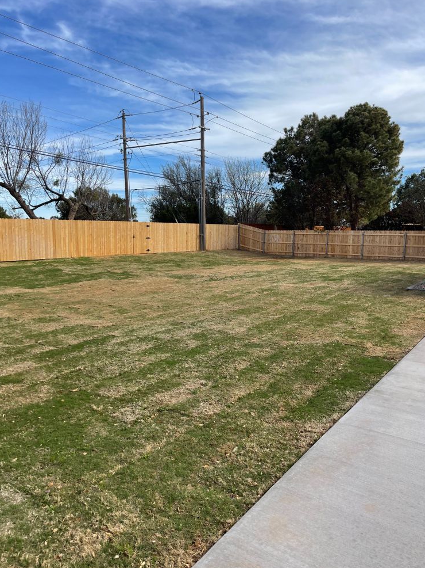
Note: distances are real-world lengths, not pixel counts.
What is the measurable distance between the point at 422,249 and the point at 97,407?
21505 millimetres

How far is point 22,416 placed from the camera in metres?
3.08

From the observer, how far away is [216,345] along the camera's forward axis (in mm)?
4959

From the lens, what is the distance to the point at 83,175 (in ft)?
91.2

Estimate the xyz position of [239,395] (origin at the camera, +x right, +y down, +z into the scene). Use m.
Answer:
(0.24, 1.01, 3.46)

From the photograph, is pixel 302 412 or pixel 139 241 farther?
pixel 139 241

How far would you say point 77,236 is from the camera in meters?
17.8

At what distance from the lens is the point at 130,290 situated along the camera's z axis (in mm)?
9753

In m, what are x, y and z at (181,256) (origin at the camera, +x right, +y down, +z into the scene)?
(-1.66, -1.43, 20.17)

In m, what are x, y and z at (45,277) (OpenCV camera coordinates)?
(-5.50, -0.23, 12.59)

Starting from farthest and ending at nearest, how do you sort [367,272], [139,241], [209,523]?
[139,241] > [367,272] > [209,523]

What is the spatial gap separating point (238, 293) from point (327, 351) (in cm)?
452

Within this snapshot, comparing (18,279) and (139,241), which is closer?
(18,279)

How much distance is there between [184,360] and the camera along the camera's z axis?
4.40 metres

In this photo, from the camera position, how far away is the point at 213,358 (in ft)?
14.6

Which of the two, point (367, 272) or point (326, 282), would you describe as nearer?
point (326, 282)

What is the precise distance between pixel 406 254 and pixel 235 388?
20563mm

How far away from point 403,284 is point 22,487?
35.4ft

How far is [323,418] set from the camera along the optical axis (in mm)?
3005

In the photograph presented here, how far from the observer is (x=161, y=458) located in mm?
2487

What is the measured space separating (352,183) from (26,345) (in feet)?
82.9

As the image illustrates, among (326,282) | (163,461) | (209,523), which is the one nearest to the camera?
(209,523)

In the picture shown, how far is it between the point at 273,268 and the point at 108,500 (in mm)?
14017
